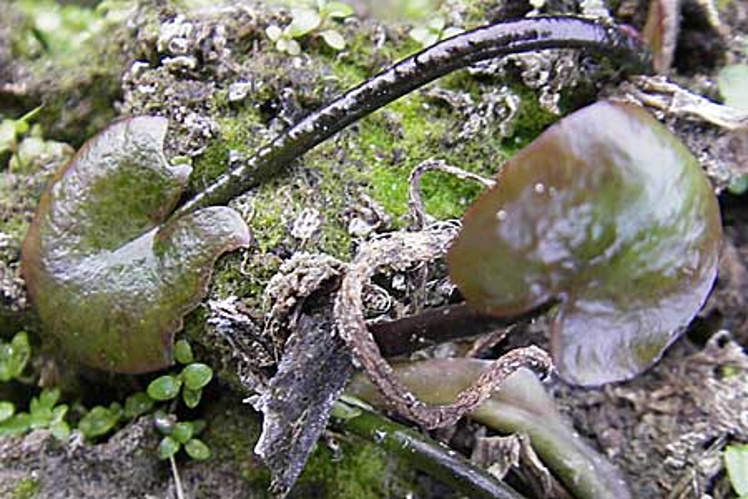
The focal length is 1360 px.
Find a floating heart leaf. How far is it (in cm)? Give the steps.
Position in the image: (595, 242)
Opposite edges: (552, 351), (655, 122)
Size in pixels = √((655 - 552)² + (351 - 122)²) = 251 px
Physical size ≈ 2.3 cm
Distance from the camera = focal length · physical size / size in pixels = 1360 · 2.3 / 251 = 12.5 cm
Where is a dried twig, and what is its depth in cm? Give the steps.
Position in the image: (369, 350)
Opposite edges: (359, 251), (471, 410)
Size in pixels = √((471 - 359)² + (410 - 251)²) = 194 px
Physical size ≈ 2.0 cm
Distance from the camera = focal length · physical size / size in pixels = 1360 · 2.0 / 194 = 14.0 cm
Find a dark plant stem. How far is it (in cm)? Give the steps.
Position in the image: (421, 77)
Opposite edges: (175, 213), (617, 27)
Size in pixels = √((617 - 175)² + (213 - 27)²) = 480 px
Physical size ≈ 5.4 cm
Distance from the camera = focal length · physical size / size in pixels = 1360 · 5.4 / 480 = 15.3 cm
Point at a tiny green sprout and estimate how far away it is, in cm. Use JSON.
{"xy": [180, 438], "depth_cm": 15.5}
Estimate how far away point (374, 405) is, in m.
0.152
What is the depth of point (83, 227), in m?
0.155
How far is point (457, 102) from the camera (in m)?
0.163
